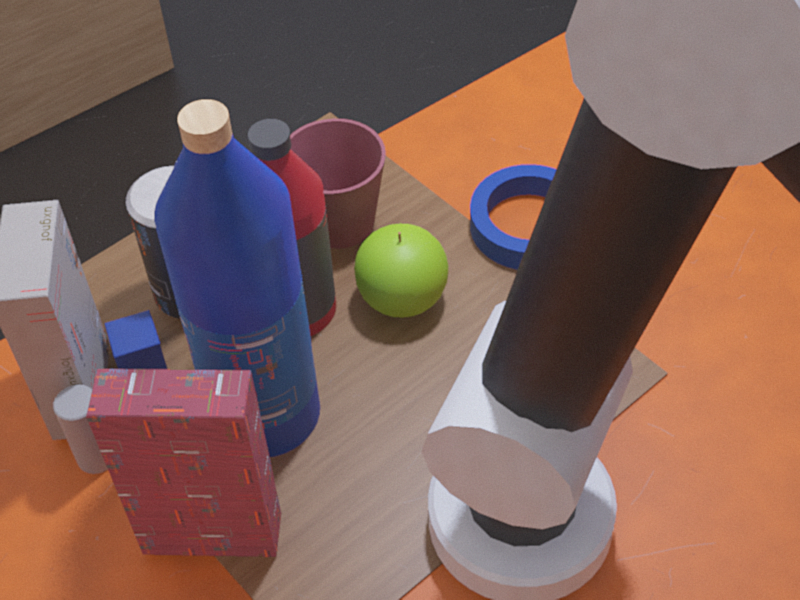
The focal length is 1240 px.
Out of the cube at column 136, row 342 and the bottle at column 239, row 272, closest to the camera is the bottle.
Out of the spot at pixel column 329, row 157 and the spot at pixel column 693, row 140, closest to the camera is the spot at pixel column 693, row 140.
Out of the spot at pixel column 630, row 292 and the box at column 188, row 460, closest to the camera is the spot at pixel column 630, row 292.
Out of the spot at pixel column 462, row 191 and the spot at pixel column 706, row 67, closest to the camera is the spot at pixel column 706, row 67.
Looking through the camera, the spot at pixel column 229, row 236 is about 76.9 cm away.
